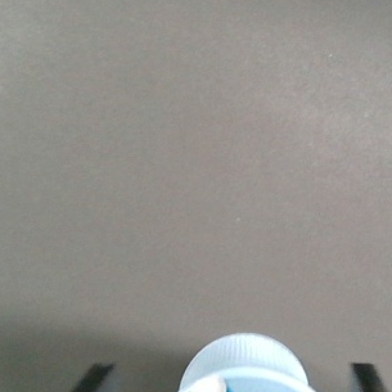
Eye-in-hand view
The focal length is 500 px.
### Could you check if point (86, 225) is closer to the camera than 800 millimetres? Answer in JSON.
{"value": true}

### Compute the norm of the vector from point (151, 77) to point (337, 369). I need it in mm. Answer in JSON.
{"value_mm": 219}

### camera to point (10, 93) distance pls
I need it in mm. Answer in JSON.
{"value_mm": 327}

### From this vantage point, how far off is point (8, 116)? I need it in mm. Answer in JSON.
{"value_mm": 326}

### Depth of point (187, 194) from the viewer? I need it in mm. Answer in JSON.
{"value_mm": 315}

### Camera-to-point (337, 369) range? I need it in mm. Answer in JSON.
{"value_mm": 302}

